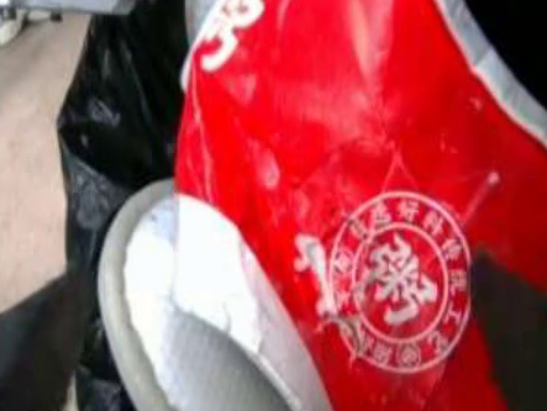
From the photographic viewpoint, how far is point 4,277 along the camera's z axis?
2.775 feet

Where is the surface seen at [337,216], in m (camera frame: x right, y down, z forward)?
(0.018, 0.003, 0.172)

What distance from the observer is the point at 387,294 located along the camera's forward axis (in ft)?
0.562

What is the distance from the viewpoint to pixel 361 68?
0.560ft

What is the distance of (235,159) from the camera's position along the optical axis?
178 mm

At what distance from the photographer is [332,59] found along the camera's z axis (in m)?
0.173

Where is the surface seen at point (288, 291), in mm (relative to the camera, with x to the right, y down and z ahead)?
(4, 19, 175)

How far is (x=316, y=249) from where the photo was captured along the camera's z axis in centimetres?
17.3

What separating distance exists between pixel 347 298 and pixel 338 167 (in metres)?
0.028

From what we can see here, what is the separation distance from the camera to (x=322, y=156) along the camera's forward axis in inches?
6.81

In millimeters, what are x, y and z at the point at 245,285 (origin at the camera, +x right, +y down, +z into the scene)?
(-9, 18, 173)

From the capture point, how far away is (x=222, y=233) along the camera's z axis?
0.178 meters

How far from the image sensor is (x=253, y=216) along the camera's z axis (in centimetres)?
17.7
